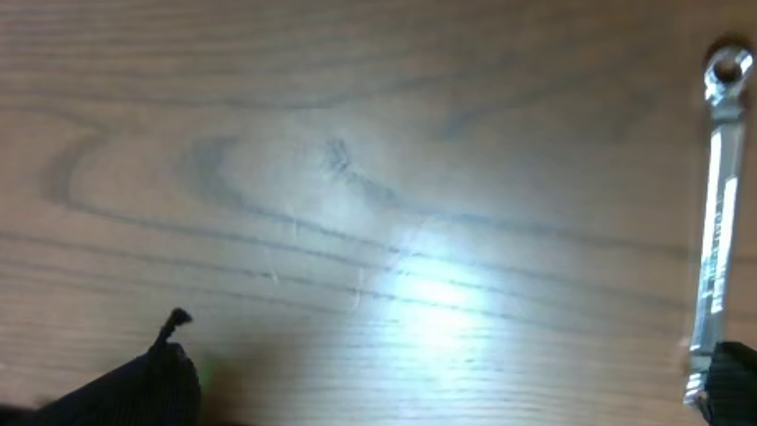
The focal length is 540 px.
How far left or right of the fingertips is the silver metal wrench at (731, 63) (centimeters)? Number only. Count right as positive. 10.7
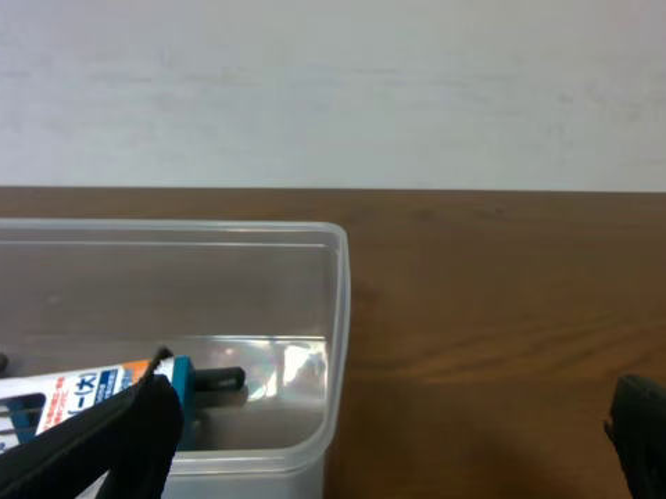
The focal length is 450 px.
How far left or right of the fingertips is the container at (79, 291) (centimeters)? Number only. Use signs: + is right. -23.1
